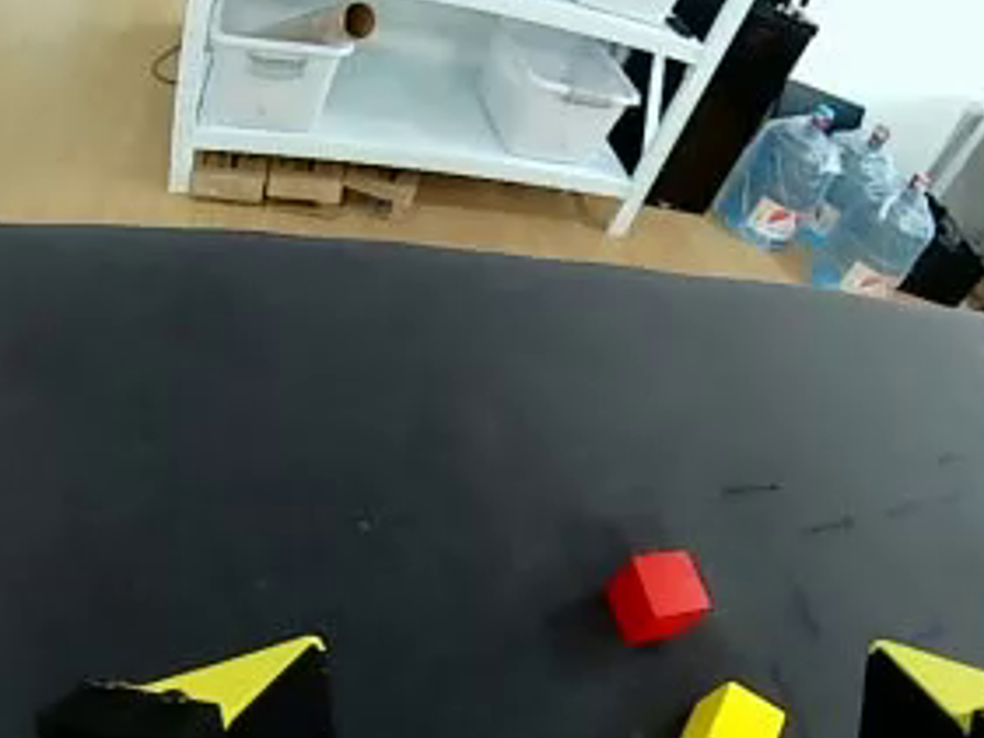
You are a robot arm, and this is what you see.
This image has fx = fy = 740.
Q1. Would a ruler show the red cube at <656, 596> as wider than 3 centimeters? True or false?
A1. true

